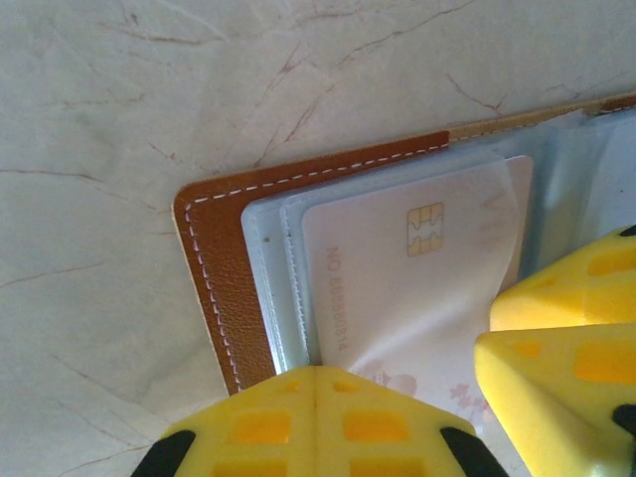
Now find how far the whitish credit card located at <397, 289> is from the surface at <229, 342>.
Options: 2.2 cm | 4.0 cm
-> 4.0 cm
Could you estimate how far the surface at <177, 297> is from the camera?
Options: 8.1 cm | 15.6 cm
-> 8.1 cm
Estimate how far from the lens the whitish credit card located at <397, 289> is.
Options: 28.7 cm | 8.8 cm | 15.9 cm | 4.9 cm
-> 8.8 cm
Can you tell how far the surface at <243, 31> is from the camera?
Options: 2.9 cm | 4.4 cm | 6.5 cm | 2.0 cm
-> 6.5 cm
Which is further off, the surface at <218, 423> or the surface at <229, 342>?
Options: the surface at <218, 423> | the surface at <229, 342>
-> the surface at <229, 342>
